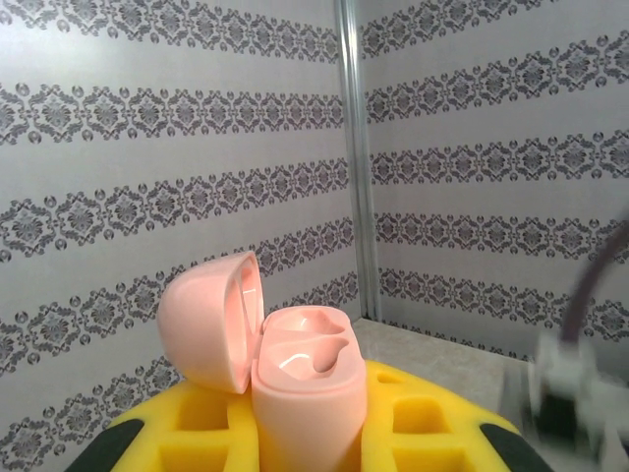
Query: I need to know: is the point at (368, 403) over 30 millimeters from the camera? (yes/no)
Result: yes
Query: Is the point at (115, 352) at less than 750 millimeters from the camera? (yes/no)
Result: yes
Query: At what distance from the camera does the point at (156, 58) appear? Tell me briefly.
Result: About 567 millimeters.
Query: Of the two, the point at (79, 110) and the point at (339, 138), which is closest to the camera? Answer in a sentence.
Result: Pretty sure it's the point at (79, 110).
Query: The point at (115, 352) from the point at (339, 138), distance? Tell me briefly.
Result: roughly 604 millimeters
